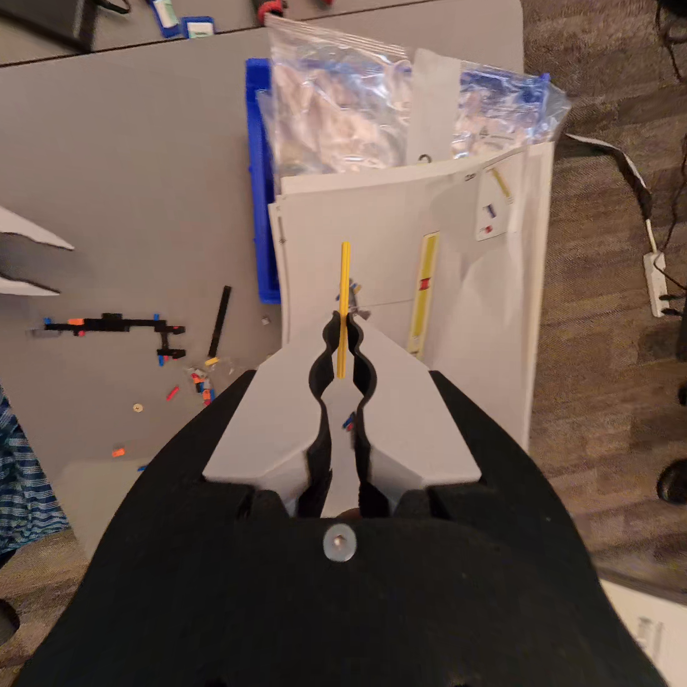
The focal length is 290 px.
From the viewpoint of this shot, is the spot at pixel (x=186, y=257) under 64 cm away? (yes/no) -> yes
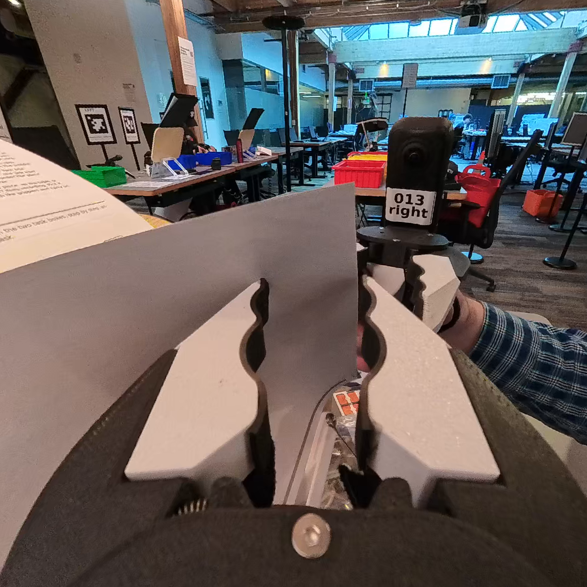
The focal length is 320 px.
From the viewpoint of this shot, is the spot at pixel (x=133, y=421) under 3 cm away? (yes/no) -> no
